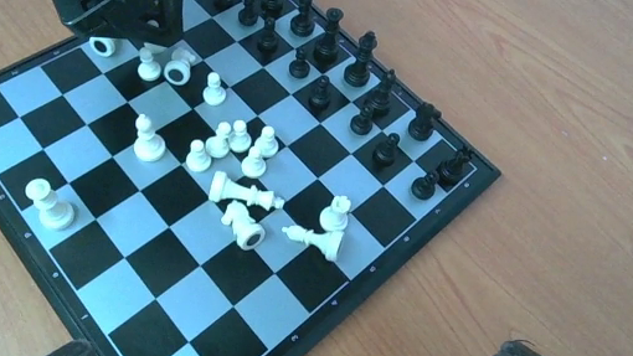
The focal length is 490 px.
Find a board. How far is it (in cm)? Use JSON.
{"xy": [194, 319], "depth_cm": 27.6}
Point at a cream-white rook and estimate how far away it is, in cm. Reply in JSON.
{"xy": [224, 189], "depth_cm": 29.7}
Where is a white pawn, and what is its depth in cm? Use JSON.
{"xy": [56, 213], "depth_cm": 28.0}
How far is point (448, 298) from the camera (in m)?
0.315
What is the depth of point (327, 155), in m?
0.334
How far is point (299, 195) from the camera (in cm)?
31.8
